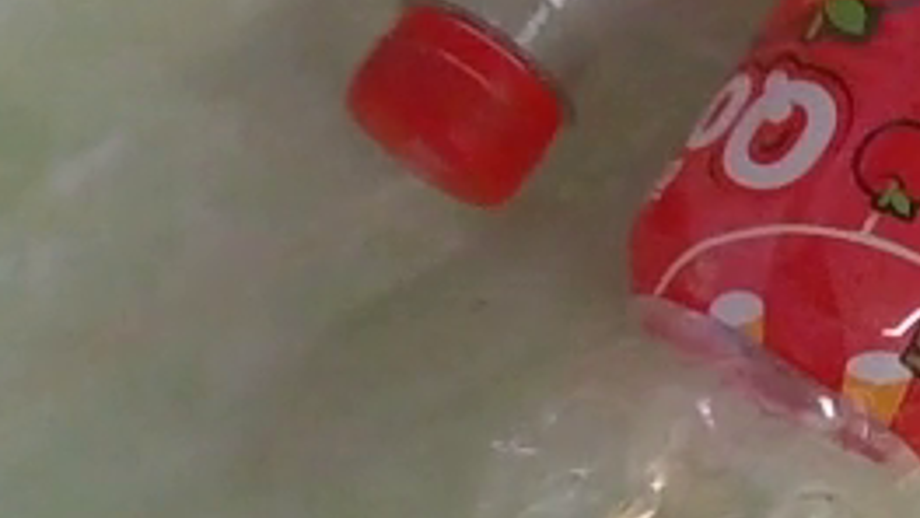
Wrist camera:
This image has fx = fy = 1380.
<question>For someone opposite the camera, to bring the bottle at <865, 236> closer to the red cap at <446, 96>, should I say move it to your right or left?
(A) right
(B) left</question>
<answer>(A) right</answer>
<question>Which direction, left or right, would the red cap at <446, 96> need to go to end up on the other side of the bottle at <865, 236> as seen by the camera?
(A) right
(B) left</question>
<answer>(A) right</answer>
